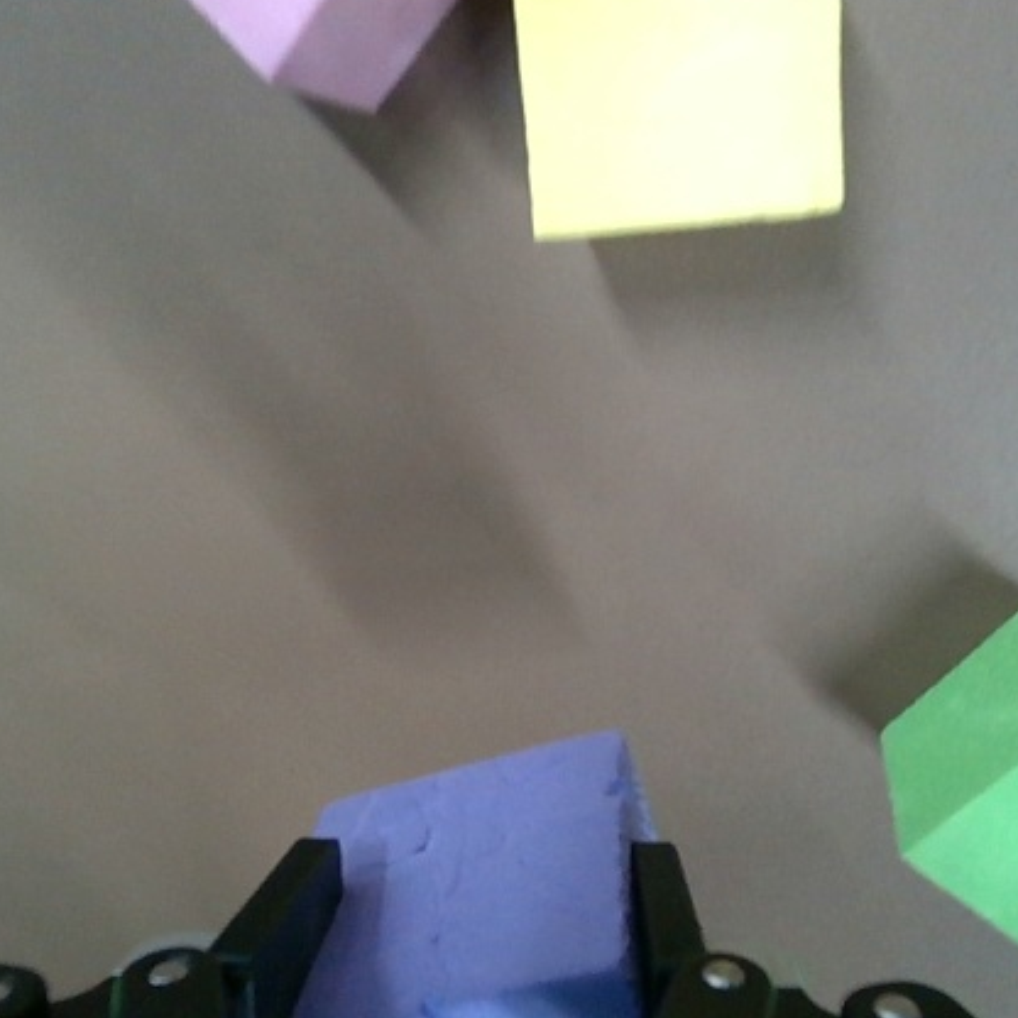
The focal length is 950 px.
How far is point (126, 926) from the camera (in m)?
0.392
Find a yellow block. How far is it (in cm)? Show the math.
Pixel: (683, 104)
Edges: (523, 101), (839, 98)
Span in the image = √((839 - 523)² + (101 - 98)²) = 316 px
Actual span ≈ 6.2 cm
Depth = focal length × actual span / span in the image = 950 × 6.2 / 316 = 18.6 cm
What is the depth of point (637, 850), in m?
0.156
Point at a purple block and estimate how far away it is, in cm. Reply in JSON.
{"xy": [488, 869], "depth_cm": 15.5}
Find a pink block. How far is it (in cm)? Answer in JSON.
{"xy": [329, 30], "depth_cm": 20.7}
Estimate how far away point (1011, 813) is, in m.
0.221
